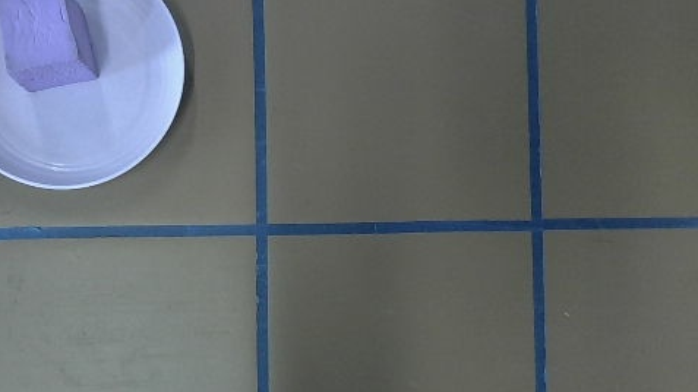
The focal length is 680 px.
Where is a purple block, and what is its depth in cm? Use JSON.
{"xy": [43, 25], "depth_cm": 52.1}
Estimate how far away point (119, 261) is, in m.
0.578
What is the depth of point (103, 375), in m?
0.573
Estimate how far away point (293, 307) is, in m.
0.582
